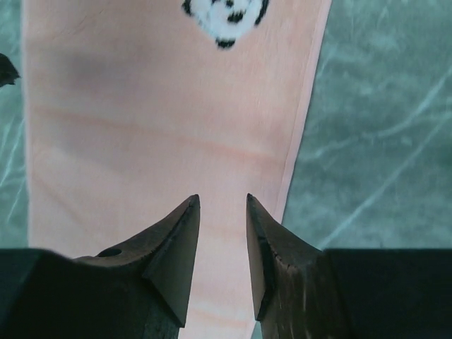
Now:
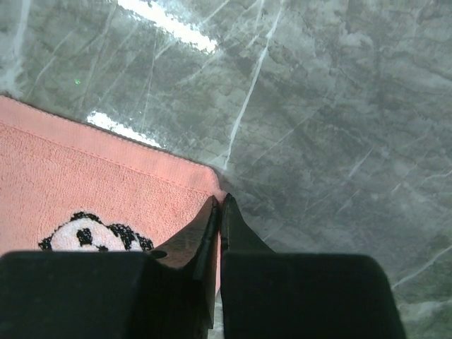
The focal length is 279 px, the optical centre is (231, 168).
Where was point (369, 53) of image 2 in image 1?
out of view
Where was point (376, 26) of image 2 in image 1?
out of view
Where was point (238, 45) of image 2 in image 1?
out of view
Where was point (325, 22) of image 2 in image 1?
out of view
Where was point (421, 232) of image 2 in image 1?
out of view
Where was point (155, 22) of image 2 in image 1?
out of view
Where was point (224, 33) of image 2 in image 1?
out of view
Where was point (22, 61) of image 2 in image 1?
out of view
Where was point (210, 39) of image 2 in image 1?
out of view
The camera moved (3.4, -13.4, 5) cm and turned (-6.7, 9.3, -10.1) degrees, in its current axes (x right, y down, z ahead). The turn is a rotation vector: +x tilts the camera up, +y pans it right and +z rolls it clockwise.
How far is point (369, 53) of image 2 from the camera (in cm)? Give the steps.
Same point in image 1: out of view, so can't triangulate
Depth ≈ 12.2 cm
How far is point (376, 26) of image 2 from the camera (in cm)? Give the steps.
Same point in image 1: out of view, so can't triangulate
Depth ≈ 11.8 cm
